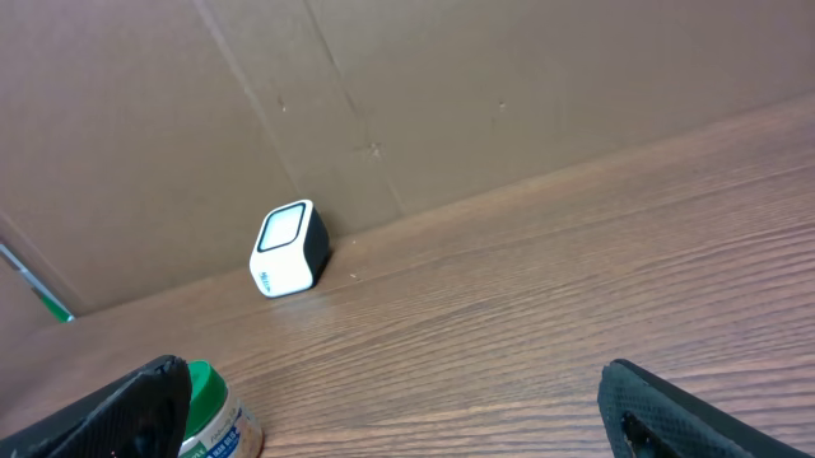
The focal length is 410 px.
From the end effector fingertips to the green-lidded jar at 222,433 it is 11.2 in.
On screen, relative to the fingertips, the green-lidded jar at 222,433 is lower.
